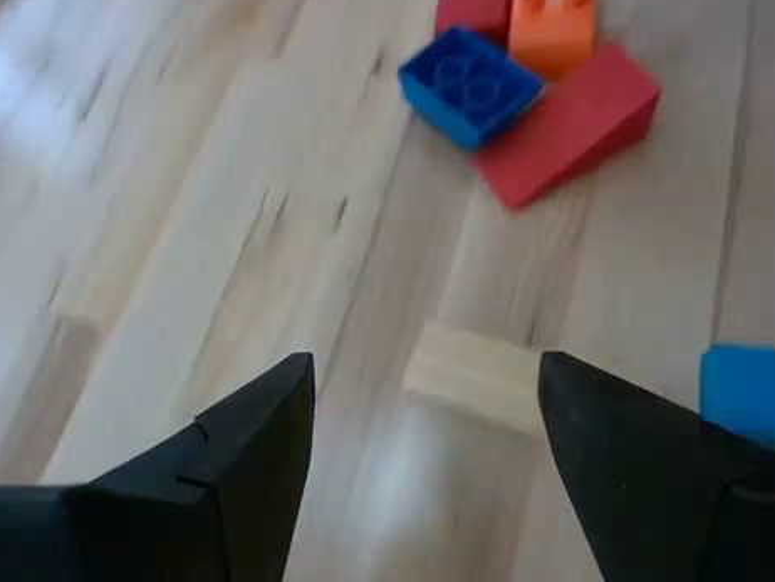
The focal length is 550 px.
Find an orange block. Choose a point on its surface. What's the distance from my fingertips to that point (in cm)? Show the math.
Where the fingertips would meet: pixel (426, 379), depth ≈ 11.0 cm
Orange block: pixel (551, 27), depth ≈ 21.0 cm
Forward = object depth − fingertip depth = 21.0 − 11.0 = 10.0 cm
Right of the fingertips ≈ 5.8 cm
Down from the fingertips ≈ -11.9 cm
Straight-line distance = √(forward² + right² + down²) = √(10.0² + 5.8² + (-11.9)²) = 16.6 cm
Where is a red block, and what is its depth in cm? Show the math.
Position in the image: (589, 119)
Edges: (542, 98), (597, 164)
Apparent size = √((597 − 542)² + (164 − 98)²) = 86 px
Physical size ≈ 3.2 cm
Depth = focal length × physical size ÷ apparent size = 550 × 3.2 ÷ 86 = 20.5 cm
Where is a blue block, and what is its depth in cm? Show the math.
Position in the image: (468, 88)
Edges: (435, 127), (496, 47)
Apparent size = √((496 − 435)² + (127 − 47)²) = 101 px
Physical size ≈ 3.7 cm
Depth = focal length × physical size ÷ apparent size = 550 × 3.7 ÷ 101 = 20.1 cm
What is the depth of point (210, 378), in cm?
20.7
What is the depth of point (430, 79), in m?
0.212
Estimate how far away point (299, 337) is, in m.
0.205
